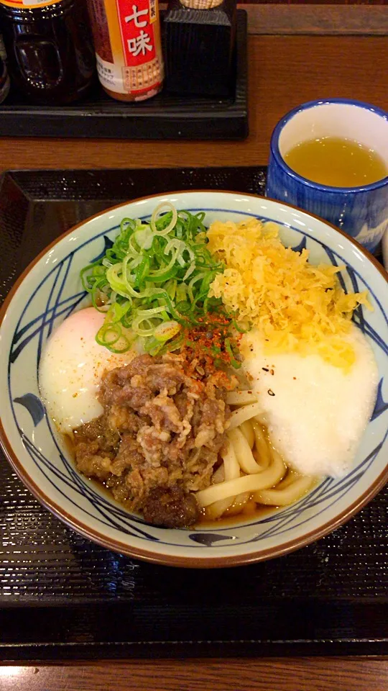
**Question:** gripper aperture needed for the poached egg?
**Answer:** That'd be about 4.3 cm.

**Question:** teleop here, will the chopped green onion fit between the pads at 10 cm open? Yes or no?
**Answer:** Yes

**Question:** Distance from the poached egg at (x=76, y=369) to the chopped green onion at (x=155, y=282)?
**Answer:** Somewhere around 5.8 cm.

